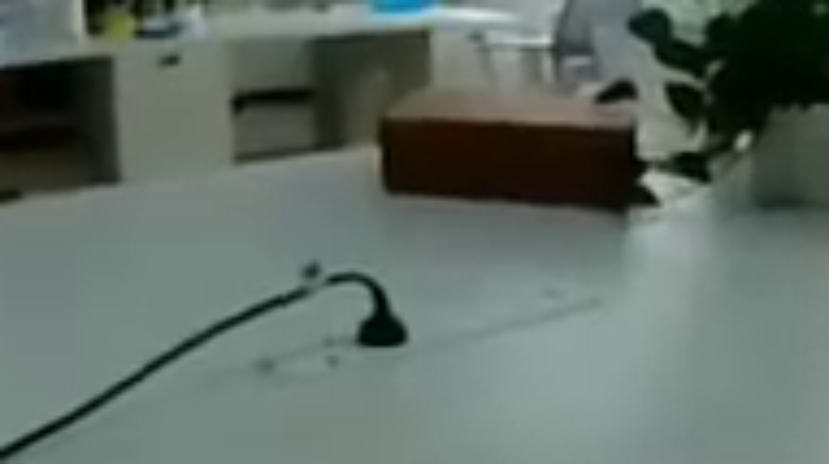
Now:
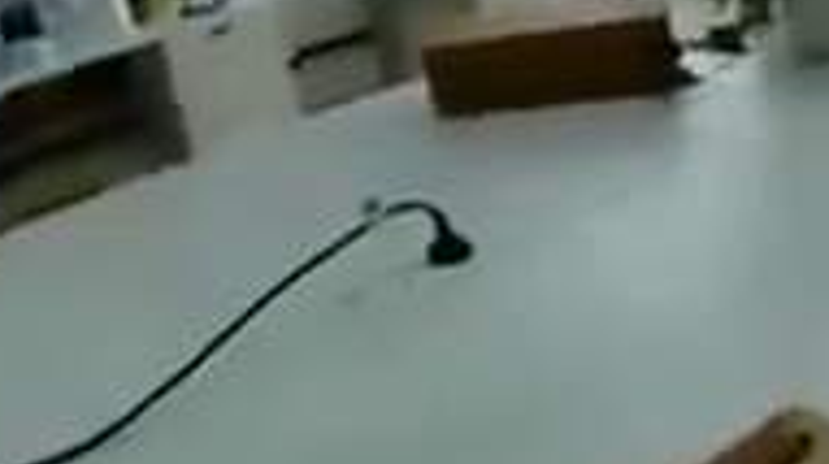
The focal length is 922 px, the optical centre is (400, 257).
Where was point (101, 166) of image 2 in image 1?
[26, 172]
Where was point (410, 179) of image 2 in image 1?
[353, 250]
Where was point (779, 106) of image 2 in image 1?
[735, 243]
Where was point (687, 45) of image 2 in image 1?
[652, 164]
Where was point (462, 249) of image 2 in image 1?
[395, 333]
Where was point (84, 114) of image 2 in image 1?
[20, 115]
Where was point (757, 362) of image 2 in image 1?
out of view
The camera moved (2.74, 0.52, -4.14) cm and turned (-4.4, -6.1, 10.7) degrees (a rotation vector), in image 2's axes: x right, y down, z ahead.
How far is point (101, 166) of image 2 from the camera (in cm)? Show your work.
In image 1: (26, 172)
Lens distortion: too large to triangulate
Depth by eye ≈ 446.1 cm
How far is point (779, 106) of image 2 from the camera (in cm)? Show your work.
In image 1: (735, 243)
Lens distortion: too large to triangulate
Depth by eye ≈ 91.8 cm
